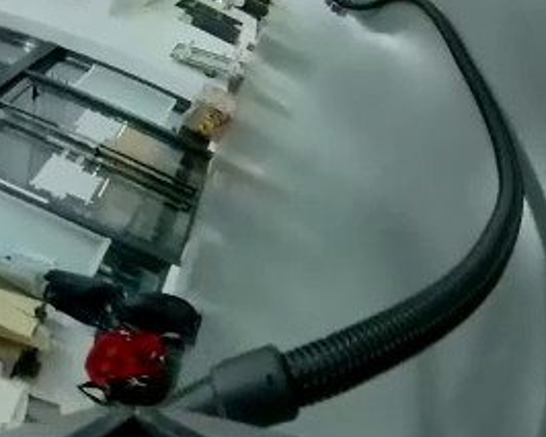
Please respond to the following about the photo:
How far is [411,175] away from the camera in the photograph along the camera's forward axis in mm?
881

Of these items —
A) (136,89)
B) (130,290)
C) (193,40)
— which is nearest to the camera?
(130,290)

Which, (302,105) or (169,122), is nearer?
(302,105)

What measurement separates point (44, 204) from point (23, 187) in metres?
0.237

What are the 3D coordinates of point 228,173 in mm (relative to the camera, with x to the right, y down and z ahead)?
(-353, -381, 2641)

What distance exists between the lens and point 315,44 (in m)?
2.143

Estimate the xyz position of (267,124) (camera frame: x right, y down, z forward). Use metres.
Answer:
(-0.015, -0.673, 2.298)

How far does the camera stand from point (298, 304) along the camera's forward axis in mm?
1009

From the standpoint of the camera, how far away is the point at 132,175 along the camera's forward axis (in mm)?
2838

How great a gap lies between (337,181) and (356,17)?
109.2 centimetres

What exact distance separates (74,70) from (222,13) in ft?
19.772

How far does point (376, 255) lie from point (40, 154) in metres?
2.862

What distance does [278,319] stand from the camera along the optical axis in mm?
1054

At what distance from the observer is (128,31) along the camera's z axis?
410.8 cm

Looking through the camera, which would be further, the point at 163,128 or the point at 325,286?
the point at 163,128

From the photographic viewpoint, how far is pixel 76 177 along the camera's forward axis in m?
2.421

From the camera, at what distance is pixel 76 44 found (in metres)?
3.451

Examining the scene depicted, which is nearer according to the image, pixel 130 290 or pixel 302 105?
pixel 302 105

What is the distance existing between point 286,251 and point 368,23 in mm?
1176

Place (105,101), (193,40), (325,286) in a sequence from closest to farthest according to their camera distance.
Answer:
(325,286) < (105,101) < (193,40)

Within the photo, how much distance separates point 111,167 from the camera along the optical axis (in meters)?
2.738

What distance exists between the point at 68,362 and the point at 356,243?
1.548 m

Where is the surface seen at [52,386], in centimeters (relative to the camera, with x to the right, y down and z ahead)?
(-109.6, 91.0, 119.8)
